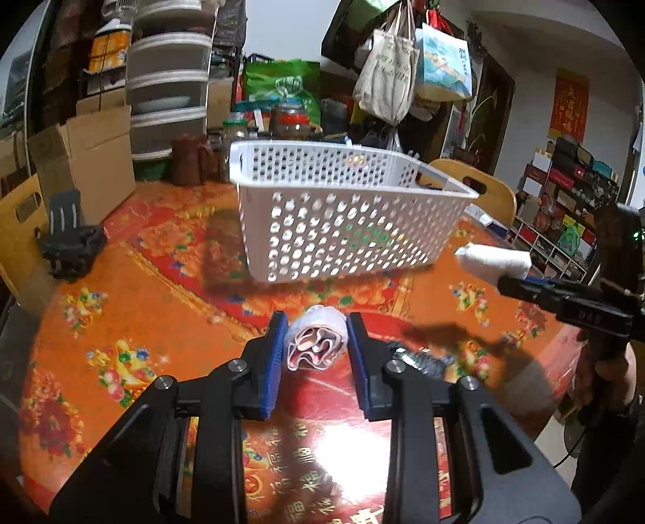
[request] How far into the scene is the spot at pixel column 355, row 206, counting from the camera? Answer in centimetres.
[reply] 22 cm
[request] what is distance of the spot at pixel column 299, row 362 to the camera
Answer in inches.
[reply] 4 in
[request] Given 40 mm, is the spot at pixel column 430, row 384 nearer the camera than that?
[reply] no
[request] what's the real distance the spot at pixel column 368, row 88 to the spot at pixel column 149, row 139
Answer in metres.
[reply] 0.81 m
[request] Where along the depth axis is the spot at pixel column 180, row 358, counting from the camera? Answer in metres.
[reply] 0.18 m
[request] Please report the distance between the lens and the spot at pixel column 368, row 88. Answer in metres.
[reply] 0.81 m
